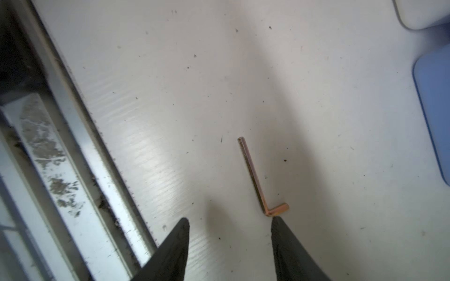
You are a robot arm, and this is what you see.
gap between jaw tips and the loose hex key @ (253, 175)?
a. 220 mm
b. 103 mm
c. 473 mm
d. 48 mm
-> d
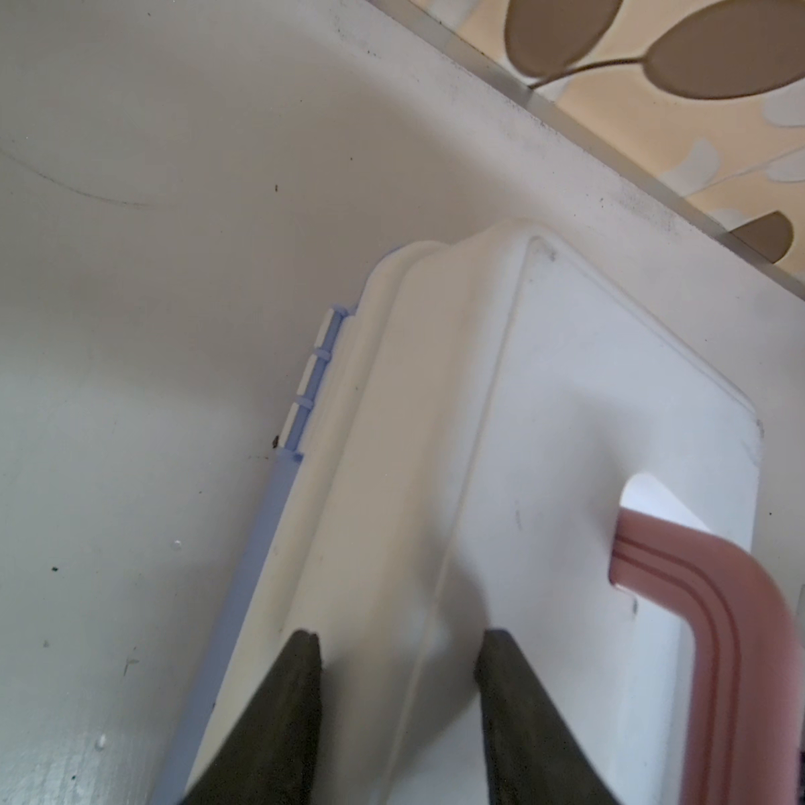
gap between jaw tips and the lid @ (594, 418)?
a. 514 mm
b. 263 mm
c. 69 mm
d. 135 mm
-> c
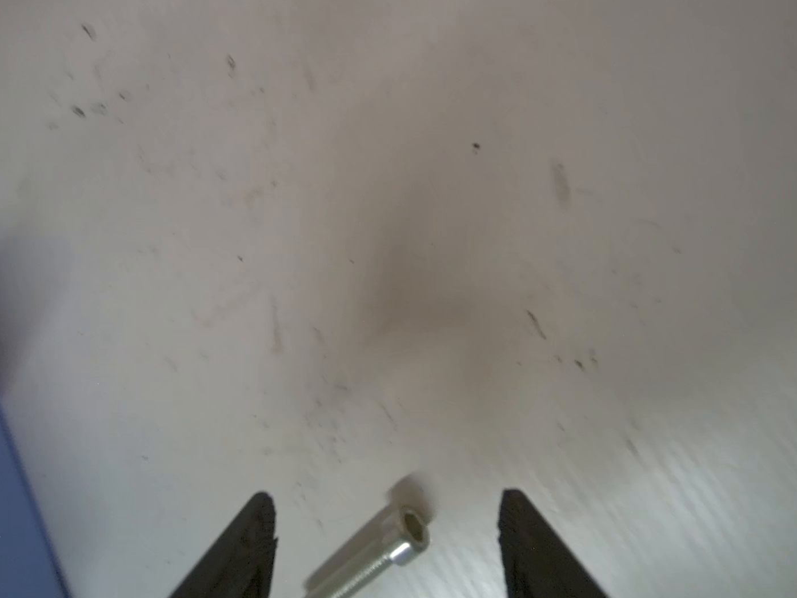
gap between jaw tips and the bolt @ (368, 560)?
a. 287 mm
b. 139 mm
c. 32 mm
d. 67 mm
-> d
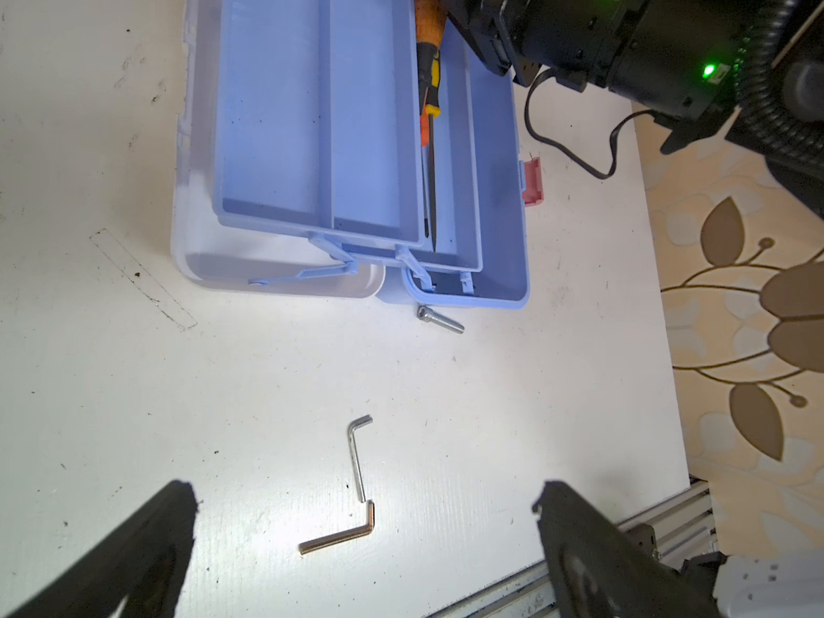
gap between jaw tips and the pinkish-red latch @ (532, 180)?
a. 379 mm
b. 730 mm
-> a
